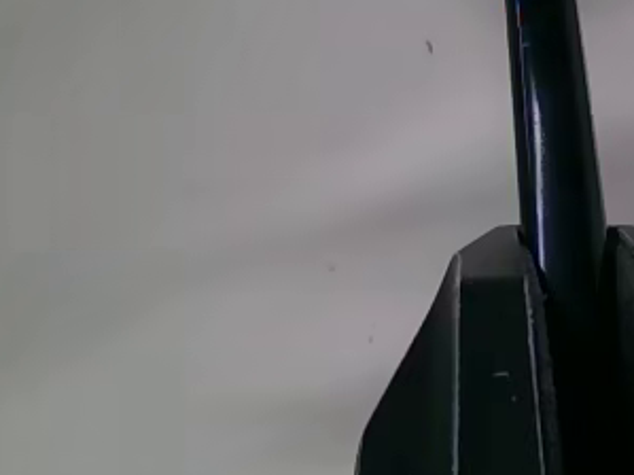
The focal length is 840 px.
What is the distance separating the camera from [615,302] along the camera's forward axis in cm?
8.2

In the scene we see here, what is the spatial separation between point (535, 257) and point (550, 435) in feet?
0.10

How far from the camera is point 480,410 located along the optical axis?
6.2 centimetres

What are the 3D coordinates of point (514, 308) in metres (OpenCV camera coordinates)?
(0.017, 0.006, 0.070)

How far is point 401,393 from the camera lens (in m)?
0.07

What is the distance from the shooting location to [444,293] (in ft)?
0.25

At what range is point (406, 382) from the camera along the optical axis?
68mm

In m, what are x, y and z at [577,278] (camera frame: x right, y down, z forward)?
(0.027, 0.004, 0.083)

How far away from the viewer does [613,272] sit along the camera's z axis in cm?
8.3

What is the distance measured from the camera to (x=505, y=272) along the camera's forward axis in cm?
7.5

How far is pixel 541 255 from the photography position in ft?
0.28

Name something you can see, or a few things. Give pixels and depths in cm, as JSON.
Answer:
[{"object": "marker", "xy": [546, 68], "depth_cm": 9.5}]
